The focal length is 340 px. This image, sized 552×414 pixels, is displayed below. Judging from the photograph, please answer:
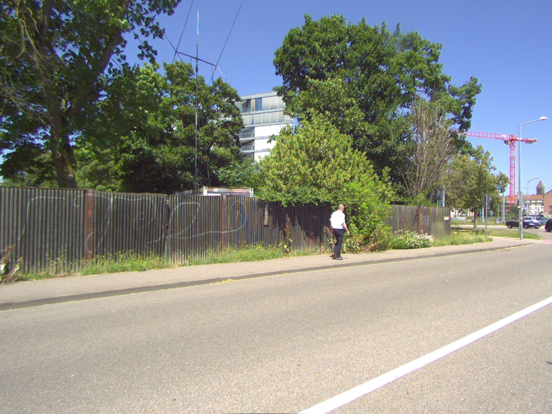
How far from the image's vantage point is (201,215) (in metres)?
10.5

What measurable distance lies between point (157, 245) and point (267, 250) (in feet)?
11.9

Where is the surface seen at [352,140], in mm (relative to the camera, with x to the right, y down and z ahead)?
(4737, -3972, 21253)

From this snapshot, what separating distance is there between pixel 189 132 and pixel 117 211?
20.4 m

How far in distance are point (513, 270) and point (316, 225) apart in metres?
6.53

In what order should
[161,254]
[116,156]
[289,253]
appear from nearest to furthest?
[161,254]
[289,253]
[116,156]

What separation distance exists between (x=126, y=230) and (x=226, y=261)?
297cm

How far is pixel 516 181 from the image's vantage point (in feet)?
103

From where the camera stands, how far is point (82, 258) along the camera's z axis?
8407 mm

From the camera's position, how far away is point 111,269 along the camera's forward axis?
8.56 metres

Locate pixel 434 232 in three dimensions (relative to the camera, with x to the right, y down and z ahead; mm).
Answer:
(9019, 1408, 19570)

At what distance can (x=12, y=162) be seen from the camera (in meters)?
17.7

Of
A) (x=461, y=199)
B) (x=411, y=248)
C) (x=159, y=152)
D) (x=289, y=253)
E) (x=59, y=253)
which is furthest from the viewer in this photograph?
(x=461, y=199)

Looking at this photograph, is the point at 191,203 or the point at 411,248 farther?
the point at 411,248

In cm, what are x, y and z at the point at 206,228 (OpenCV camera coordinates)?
(-220, 66, 1060)

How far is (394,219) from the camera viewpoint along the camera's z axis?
1721cm

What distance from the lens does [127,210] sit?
9101mm

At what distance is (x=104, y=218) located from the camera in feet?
28.8

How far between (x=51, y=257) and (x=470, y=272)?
1073 centimetres

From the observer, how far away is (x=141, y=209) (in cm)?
932

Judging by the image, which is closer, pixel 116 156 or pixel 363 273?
pixel 363 273

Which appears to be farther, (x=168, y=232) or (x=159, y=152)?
(x=159, y=152)

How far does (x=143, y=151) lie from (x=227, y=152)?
35.2ft
